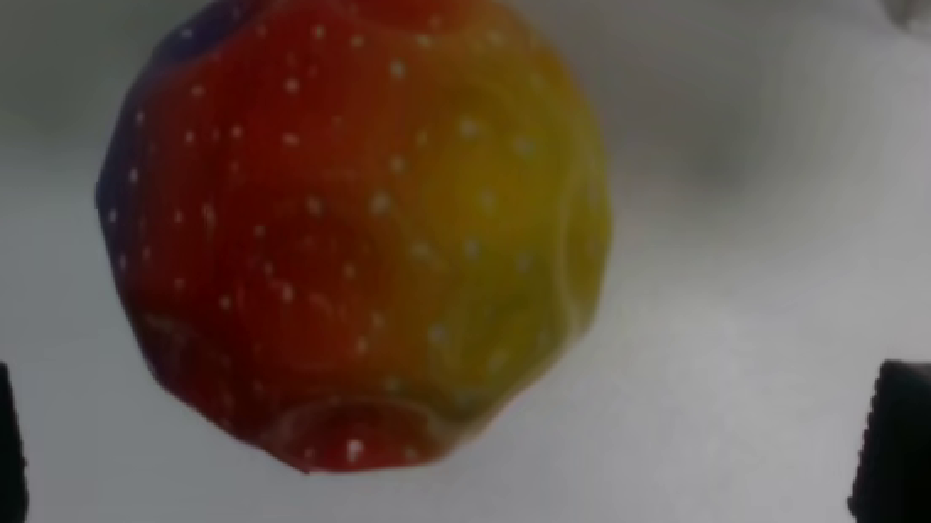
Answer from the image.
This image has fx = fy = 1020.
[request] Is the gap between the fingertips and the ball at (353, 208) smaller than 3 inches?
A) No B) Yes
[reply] B) Yes
